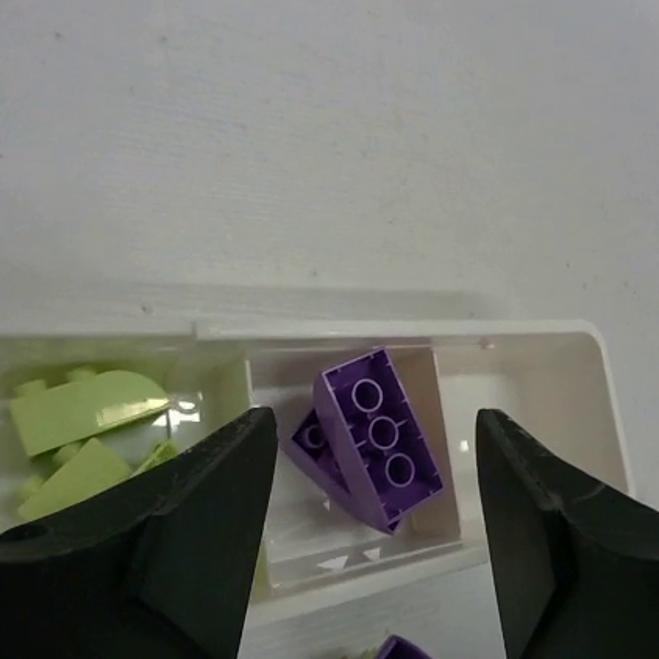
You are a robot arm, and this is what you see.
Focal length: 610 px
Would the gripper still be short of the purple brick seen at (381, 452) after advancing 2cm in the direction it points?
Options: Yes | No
Yes
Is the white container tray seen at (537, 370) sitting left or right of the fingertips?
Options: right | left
right
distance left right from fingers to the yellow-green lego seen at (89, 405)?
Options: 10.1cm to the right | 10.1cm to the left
10.1cm to the left
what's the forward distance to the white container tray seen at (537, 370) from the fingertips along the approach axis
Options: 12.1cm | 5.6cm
12.1cm
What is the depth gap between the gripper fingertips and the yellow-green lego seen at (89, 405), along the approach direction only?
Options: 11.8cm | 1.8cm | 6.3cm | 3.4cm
3.4cm
